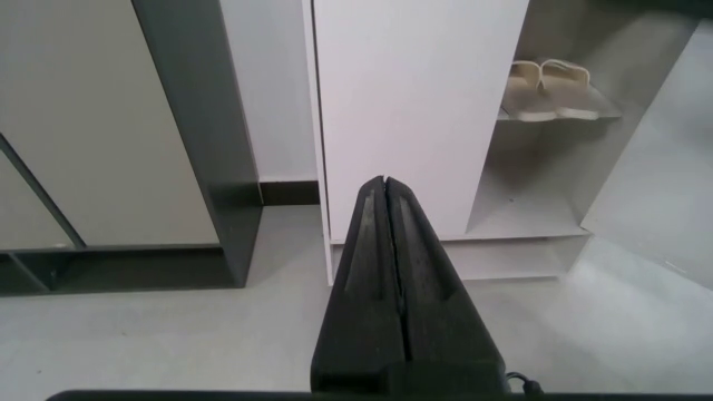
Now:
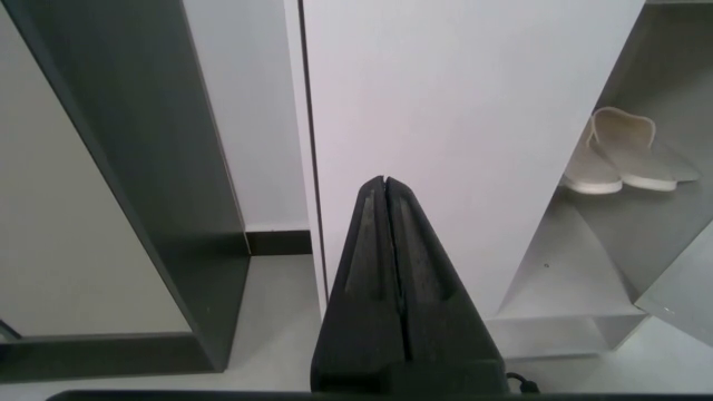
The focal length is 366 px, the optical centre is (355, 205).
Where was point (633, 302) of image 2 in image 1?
[579, 224]
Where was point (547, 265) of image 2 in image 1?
[512, 200]
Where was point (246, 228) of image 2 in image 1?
[260, 179]
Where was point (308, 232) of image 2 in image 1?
[316, 183]
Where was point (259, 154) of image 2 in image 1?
[272, 111]
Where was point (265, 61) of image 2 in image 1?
[278, 29]
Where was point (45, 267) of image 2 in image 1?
[113, 178]
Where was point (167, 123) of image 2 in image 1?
[204, 71]
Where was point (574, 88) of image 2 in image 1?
[499, 26]
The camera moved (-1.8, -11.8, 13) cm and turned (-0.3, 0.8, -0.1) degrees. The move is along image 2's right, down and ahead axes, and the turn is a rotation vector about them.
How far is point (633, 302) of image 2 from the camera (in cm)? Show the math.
Match in image 1: (579, 224)
Lens distortion: small
With the camera's turn undone = (579, 224) rotated by (0.3, -0.8, 0.1) degrees = (572, 222)
Shift in y = 222 - 302 = -80 px
Pixels from centre = 222 - 205 = 17 px
Depth = (focal length · move down - pixels from centre · move ahead) / shift = (366 · (-11.8) - 17 · 13) / (-80) = (-4318.8 - 221) / (-80) = -4539.8 / (-80) = 56.7 cm
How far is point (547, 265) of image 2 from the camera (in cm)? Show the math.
Match in image 1: (512, 200)
Lens distortion: small
With the camera's turn undone = (512, 200) rotated by (0.3, -0.8, 0.1) degrees = (506, 198)
Shift in y = 198 - 265 = -67 px
Pixels from centre = 198 - 205 = -7 px
Depth = (focal length · move down - pixels from centre · move ahead) / shift = (366 · (-11.8) - (-7) · 13) / (-67) = (-4318.8 - (-91)) / (-67) = -4227.8 / (-67) = 63.1 cm
